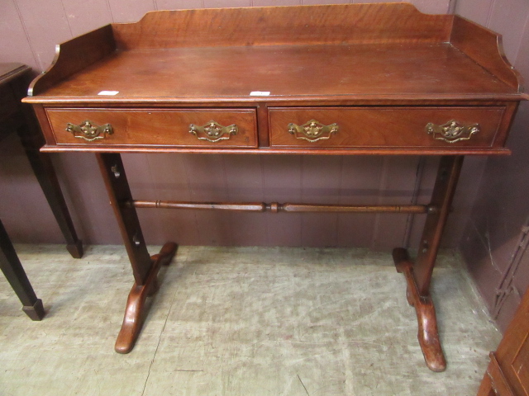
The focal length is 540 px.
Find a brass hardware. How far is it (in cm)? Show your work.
Location: (452, 131)
Edge pixels: (426, 131), (478, 131)
Size in the image = 478 - 426 = 52 px
Actual size: about 9.8 cm
Depth = focal length * actual size / size in the image = 540 * 9.8 / 52 = 101.8 cm
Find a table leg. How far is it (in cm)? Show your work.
Location: (427, 261)
Edge pixels: (427, 365), (442, 157)
Size in the image = sqrt((442 - 427)^2 + (365 - 157)^2) = 209 px
Actual size: about 53.0 cm
Depth = focal length * actual size / size in the image = 540 * 53.0 / 209 = 136.9 cm
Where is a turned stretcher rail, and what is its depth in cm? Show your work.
Location: (285, 207)
Edge pixels: (124, 205), (434, 209)
Size in the image = sqrt((434 - 124)^2 + (209 - 205)^2) = 310 px
Actual size: about 82.7 cm
Depth = focal length * actual size / size in the image = 540 * 82.7 / 310 = 144.1 cm
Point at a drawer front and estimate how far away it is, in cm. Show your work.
Location: (384, 126)
Edge pixels: (270, 128), (498, 126)
Size in the image = sqrt((498 - 270)^2 + (128 - 126)^2) = 228 px
Actual size: about 43.3 cm
Depth = focal length * actual size / size in the image = 540 * 43.3 / 228 = 102.6 cm
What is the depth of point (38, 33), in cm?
140.6
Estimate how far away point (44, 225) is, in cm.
178.9
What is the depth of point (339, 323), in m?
1.465
